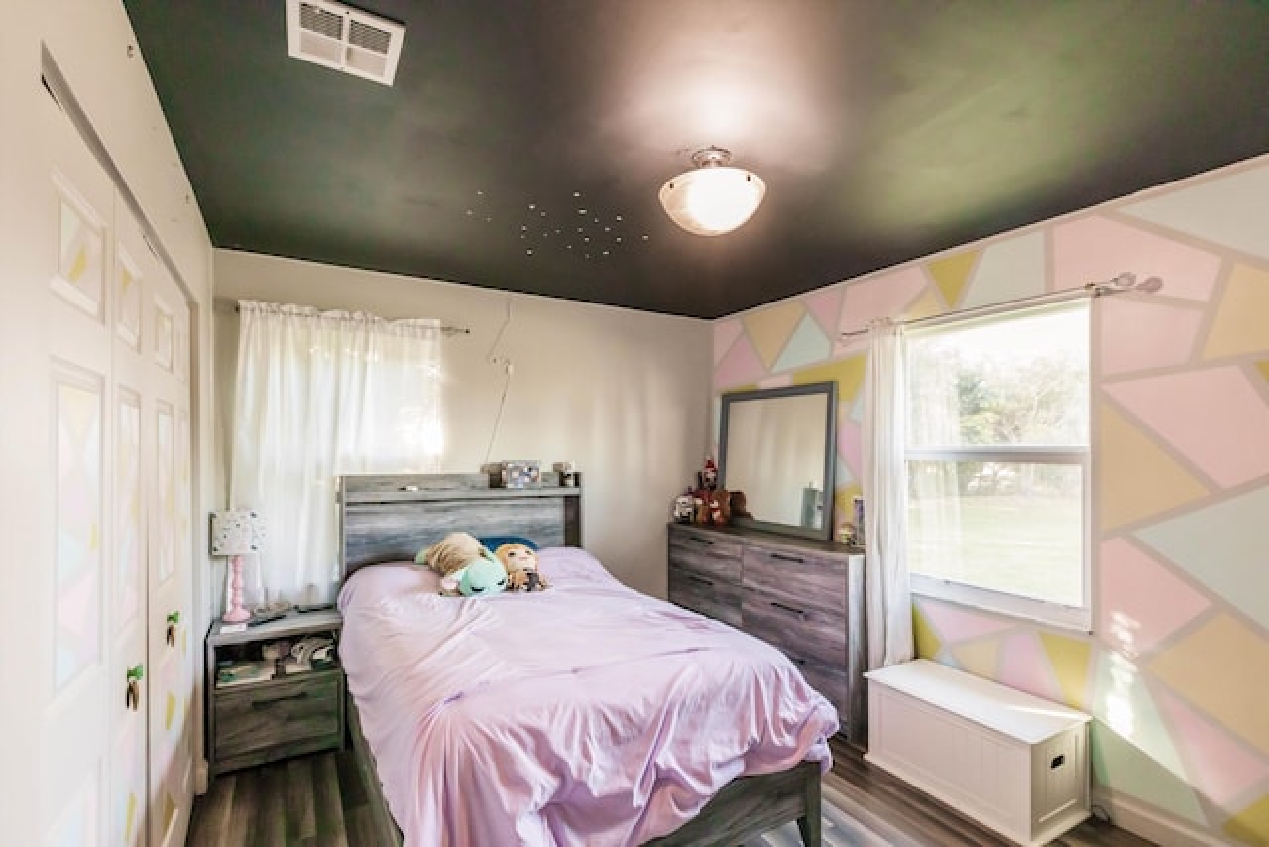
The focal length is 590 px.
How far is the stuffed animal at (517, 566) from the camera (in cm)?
313.0
